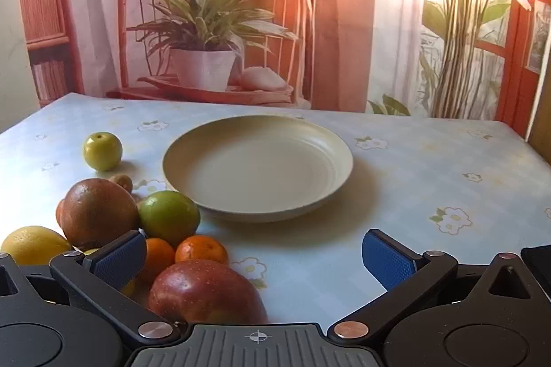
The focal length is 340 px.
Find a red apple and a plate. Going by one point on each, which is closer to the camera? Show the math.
Red apple: pixel (207, 291), depth ≈ 15.5 cm
Plate: pixel (259, 200), depth ≈ 31.1 cm
Comparison: 15.5 < 31.1
Answer: red apple
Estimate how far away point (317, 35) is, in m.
0.572
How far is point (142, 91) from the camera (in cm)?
70.9
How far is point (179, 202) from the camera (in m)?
0.248
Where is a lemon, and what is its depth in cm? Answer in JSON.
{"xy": [34, 244], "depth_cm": 19.2}
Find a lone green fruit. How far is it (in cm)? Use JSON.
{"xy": [103, 151], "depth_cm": 34.9}
